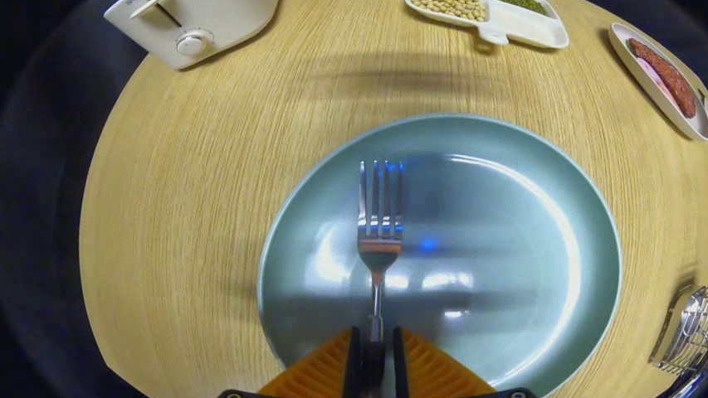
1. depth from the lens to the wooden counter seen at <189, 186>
around 19.4 cm
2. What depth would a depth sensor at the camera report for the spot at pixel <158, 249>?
around 19.0 cm
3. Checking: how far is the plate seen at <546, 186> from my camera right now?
around 13.7 cm
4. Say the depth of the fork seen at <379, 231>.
around 14.2 cm
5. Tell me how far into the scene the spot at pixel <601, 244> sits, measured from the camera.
around 11.1 cm
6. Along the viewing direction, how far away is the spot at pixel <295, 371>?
around 8.8 cm
